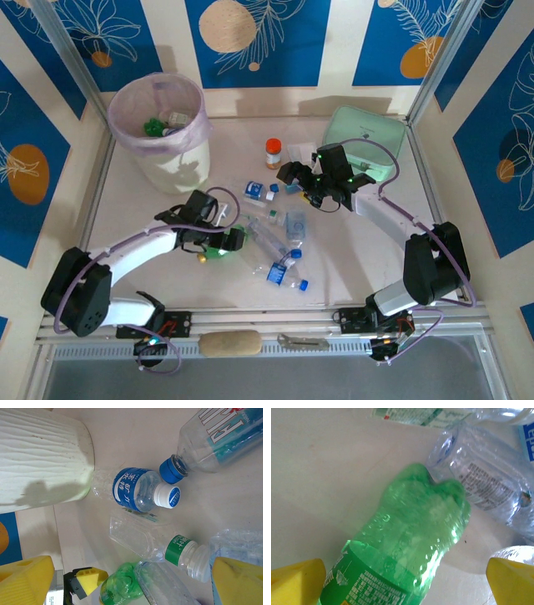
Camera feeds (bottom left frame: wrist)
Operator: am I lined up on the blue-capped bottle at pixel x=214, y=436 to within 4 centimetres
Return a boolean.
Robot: False
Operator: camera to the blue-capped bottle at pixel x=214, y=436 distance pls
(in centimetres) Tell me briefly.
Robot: Looks like 13.9 centimetres.
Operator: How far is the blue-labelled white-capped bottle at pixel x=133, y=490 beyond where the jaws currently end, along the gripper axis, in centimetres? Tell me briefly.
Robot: About 12.8 centimetres.
